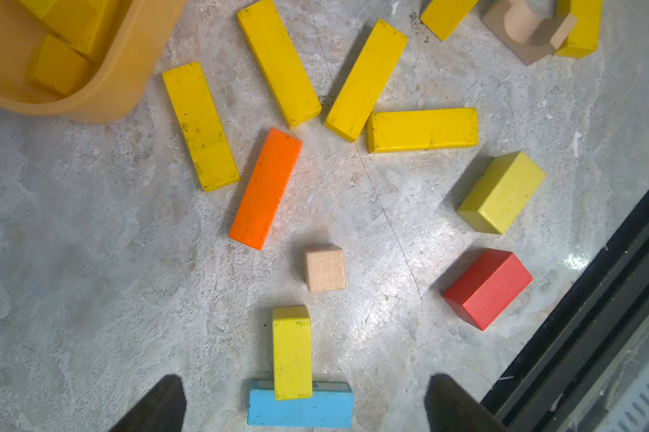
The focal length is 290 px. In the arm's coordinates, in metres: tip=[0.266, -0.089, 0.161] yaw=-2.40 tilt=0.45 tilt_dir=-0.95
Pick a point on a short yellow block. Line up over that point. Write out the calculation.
Short yellow block: pixel (291, 318)
Spot straight below the gripper: (295, 279)
Offset right in the image ≈ -0.003 m
Offset up in the image ≈ -0.021 m
Image right, in the arm's axes = (cos(yaw), sin(yaw)) = (cos(-2.40), sin(-2.40)) = (-0.737, -0.675)
Image up, in the arm's axes = (-sin(yaw), cos(yaw)) = (0.675, -0.737)
Move = offset right × image right + offset up × image up = -0.003 × (-0.737, -0.675) + (-0.021) × (0.675, -0.737) = (-0.012, 0.018) m
Goal = tip + move = (0.266, -0.089) + (-0.012, 0.018) = (0.254, -0.071) m
Length of the move = √((-0.012)² + 0.018²) = 0.022 m
Lined up before moving (within 0.02 m)? 0.022 ≥ 0.02, so no
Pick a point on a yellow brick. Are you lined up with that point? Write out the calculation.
Yellow brick: pixel (386, 43)
Spot straight below the gripper: (295, 279)
Offset right in the image ≈ 0.074 m
Offset up in the image ≈ 0.180 m
Image right, in the arm's axes = (cos(yaw), sin(yaw)) = (cos(-2.40), sin(-2.40)) = (-0.737, -0.675)
Image up, in the arm's axes = (-sin(yaw), cos(yaw)) = (0.675, -0.737)
Move = offset right × image right + offset up × image up = 0.074 × (-0.737, -0.675) + 0.180 × (0.675, -0.737) = (0.067, -0.183) m
Goal = tip + move = (0.266, -0.089) + (0.067, -0.183) = (0.333, -0.272) m
Length of the move = √(0.067² + (-0.183)²) = 0.195 m
Lined up (within 0.02 m)? 0.195 ≥ 0.02, so no
